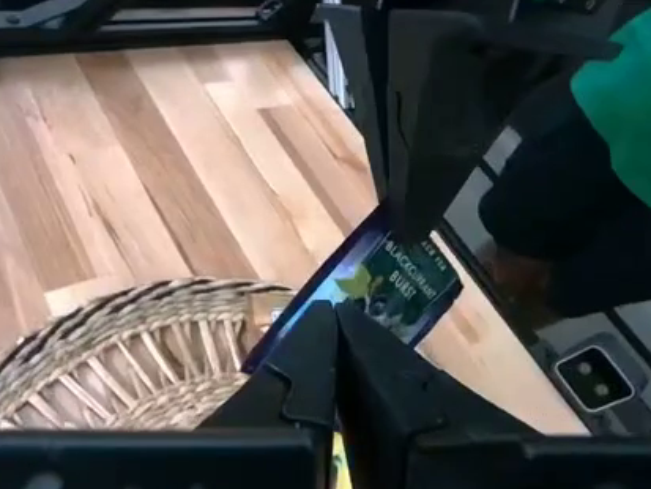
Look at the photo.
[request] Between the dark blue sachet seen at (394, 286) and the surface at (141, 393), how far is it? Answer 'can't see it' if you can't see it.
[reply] 17.3 cm
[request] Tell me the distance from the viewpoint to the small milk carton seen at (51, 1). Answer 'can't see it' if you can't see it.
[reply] can't see it
